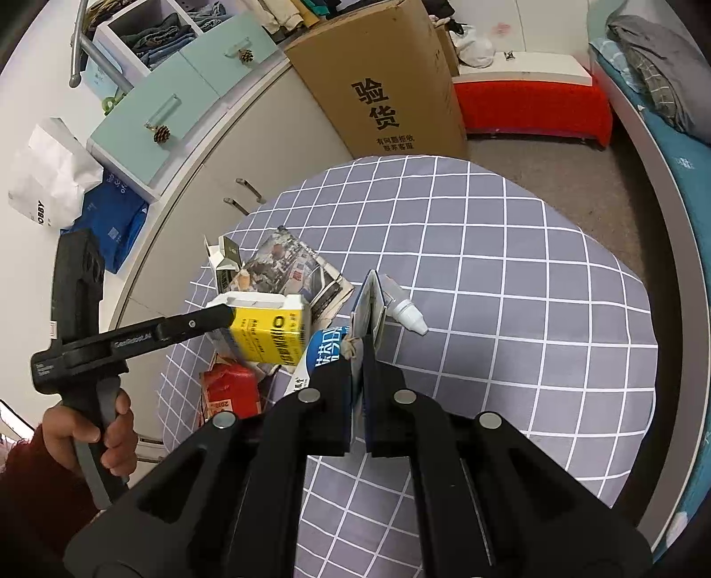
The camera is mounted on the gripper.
Of the spot at 309,487 and the spot at 199,211, the camera is farther from the spot at 199,211.
The spot at 330,302 lies at roughly 0.252 metres from the camera.
Seen from the camera, of the spot at 539,187 and the spot at 257,346 the further one is the spot at 539,187.
The spot at 270,146 is at a depth of 0.765 metres.
In camera coordinates, the spot at 242,186 has a depth of 0.706 metres.
